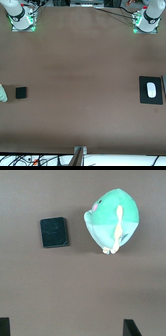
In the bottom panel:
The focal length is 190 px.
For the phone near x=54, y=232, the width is 7.6 centimetres.
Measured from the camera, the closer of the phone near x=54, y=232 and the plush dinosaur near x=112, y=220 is the plush dinosaur.
